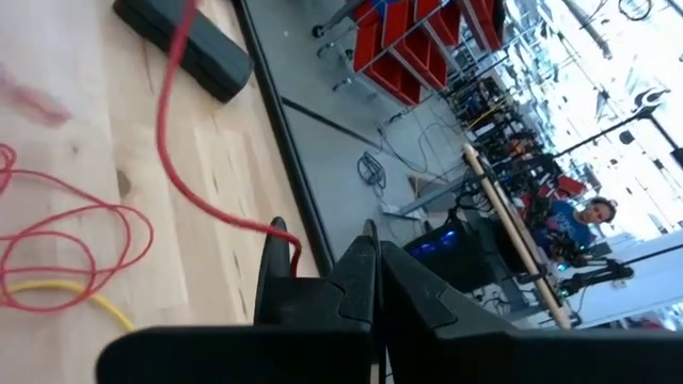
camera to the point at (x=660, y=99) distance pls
Depth: 3.448 metres.

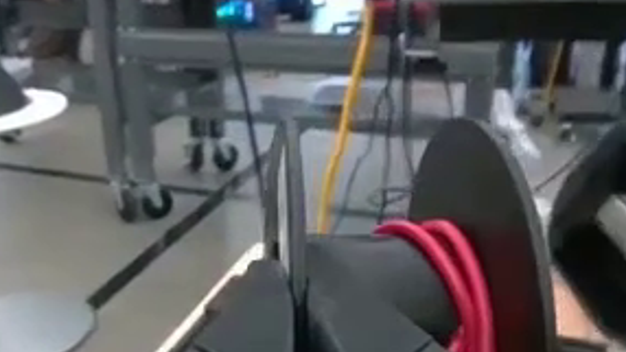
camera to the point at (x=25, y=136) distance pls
Depth: 3.487 metres.

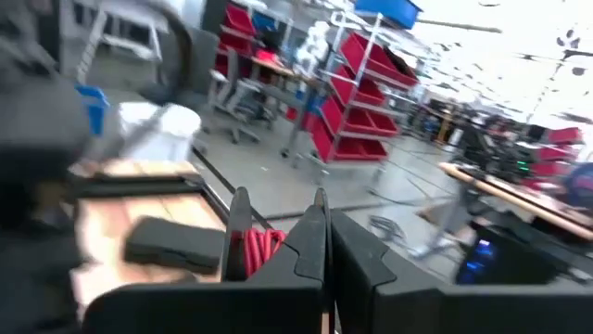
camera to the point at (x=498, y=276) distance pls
Depth: 2.002 metres.

